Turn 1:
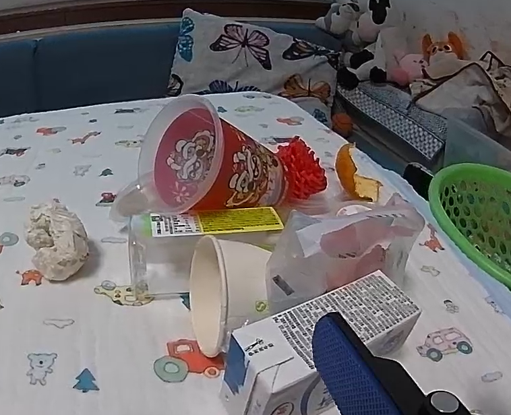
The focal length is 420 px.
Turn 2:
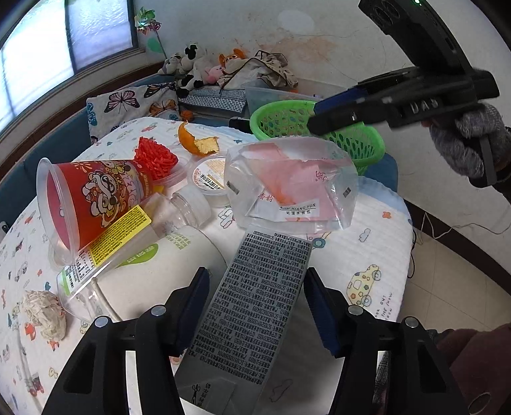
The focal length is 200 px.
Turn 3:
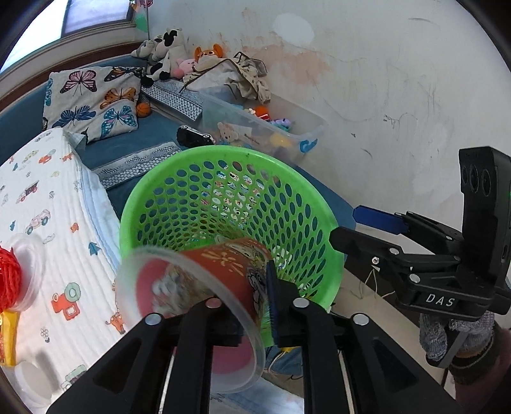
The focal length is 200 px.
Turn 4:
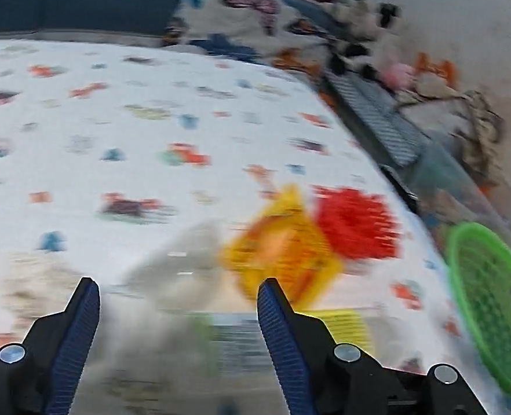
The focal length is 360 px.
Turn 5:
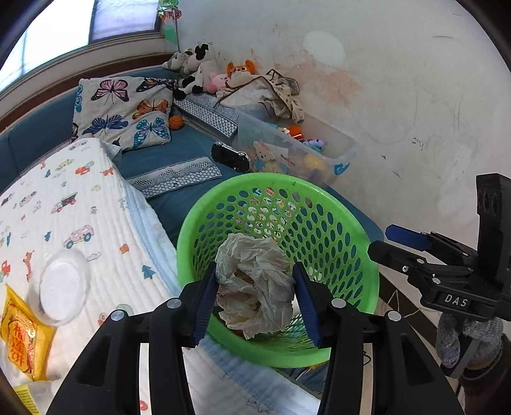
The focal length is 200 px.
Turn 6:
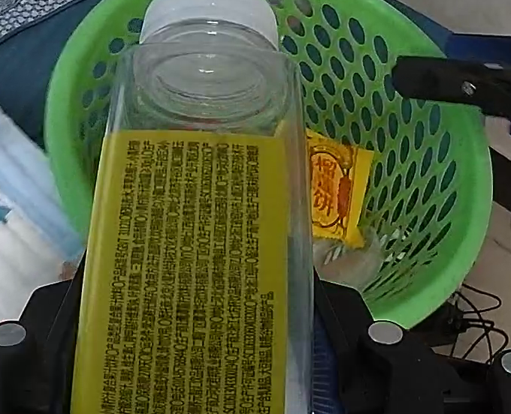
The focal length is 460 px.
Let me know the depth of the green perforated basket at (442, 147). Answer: roughly 0.30 meters
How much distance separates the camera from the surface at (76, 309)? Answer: roughly 0.09 meters
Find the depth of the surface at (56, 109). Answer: roughly 0.21 meters
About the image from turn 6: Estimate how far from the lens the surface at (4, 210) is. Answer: roughly 0.19 meters
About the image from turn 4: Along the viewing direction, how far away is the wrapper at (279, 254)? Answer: roughly 0.23 meters
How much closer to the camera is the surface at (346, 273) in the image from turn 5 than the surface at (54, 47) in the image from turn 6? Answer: 0.33 meters
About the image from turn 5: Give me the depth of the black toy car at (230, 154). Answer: roughly 0.76 meters
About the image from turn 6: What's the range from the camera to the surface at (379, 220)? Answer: roughly 0.36 meters
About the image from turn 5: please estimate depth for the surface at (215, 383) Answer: roughly 0.12 meters
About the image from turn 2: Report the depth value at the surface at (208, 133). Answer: roughly 0.35 meters
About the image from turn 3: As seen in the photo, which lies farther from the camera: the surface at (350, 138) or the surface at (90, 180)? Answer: the surface at (350, 138)
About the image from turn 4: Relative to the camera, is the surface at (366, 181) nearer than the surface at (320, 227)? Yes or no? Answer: no
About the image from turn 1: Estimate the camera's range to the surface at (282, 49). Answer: roughly 1.37 meters
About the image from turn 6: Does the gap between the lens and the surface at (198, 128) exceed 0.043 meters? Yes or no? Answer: yes
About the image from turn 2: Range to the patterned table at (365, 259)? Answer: roughly 0.17 meters
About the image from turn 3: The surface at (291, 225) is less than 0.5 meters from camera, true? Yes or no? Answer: yes
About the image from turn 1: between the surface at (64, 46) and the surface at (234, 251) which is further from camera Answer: the surface at (64, 46)
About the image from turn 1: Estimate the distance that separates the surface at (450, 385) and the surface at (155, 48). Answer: roughly 1.32 meters
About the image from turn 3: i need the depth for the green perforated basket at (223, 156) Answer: roughly 0.29 meters
